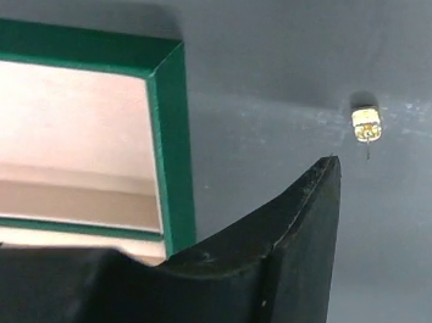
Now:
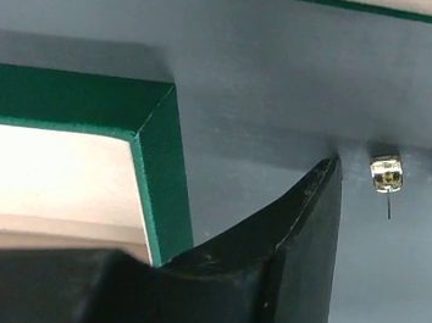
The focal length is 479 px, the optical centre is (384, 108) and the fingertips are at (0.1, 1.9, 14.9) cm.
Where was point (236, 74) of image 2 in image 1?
[236, 32]
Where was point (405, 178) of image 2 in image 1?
[383, 130]
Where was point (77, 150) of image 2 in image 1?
[93, 98]
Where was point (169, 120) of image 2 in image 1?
[177, 71]
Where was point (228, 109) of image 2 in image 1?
[229, 65]
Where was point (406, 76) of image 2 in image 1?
[381, 32]
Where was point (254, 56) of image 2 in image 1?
[252, 15]
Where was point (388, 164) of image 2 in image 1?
[367, 113]
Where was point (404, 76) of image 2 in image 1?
[379, 32]
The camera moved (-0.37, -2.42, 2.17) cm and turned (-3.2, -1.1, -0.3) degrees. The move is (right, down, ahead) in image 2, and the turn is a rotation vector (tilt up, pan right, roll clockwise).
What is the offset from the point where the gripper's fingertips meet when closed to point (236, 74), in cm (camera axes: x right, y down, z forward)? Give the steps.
Same point in image 1: (236, 32)
Lens distortion: small
With the camera's turn undone = (236, 32) rotated by (3.2, 1.1, 0.3) degrees = (245, 4)
Disparity in y = 4 − 74 = -70 px
Pixels from centre = 4 − 108 = -104 px
Depth = (focal length × move down − pixels from centre × move ahead) / disparity = (479 × (-2.42) − (-104) × 2.17) / (-70) = (-1159.18 − (-225.68)) / (-70) = -933.5 / (-70) = 13.3 cm
Right of the camera = (x − centre x) × depth / focal length = (236 − 384) × 13.3 / 479 = -4.1 cm
Down from the camera = (y − centre y) × depth / focal length = (74 − 108) × 13.3 / 479 = -0.9 cm
Offset = (right, down, depth) − fingertips = (-4.1, -0.9, 13.3) − (0.1, 1.9, 14.9) = (-4.2, -2.8, -1.6) cm
Would closing now pinch that exact spot? no
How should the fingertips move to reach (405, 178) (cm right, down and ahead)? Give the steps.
Same point in image 1: (383, 130)
Lens distortion: small
With the camera's turn undone = (383, 130) rotated by (3.2, 1.1, 0.3) degrees = (392, 103)
Disparity in y = 103 − 178 = -75 px
Pixels from centre = 103 − 108 = -5 px
Depth = (focal length × move down − pixels from centre × move ahead) / disparity = (479 × (-2.42) − (-5) × 2.17) / (-75) = (-1159.18 − (-10.85)) / (-75) = -1148.33 / (-75) = 15.3 cm
Right of the camera = (x − centre x) × depth / focal length = (405 − 384) × 15.3 / 479 = 0.7 cm
Down from the camera = (y − centre y) × depth / focal length = (178 − 108) × 15.3 / 479 = 2.2 cm
Offset = (right, down, depth) − fingertips = (0.7, 2.2, 15.3) − (0.1, 1.9, 14.9) = (0.6, 0.3, 0.4) cm
Would closing now pinch that exact spot? yes
